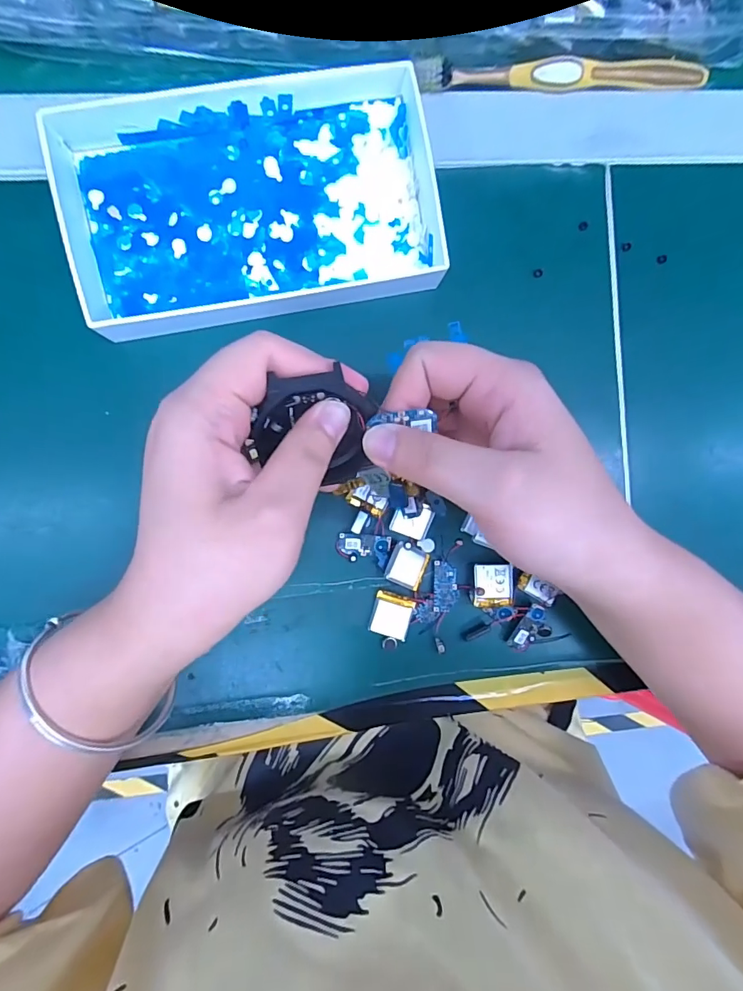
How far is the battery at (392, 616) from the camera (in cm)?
25.4
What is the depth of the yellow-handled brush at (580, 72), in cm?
25.3
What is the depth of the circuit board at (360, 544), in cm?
25.1
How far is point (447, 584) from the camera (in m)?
0.254
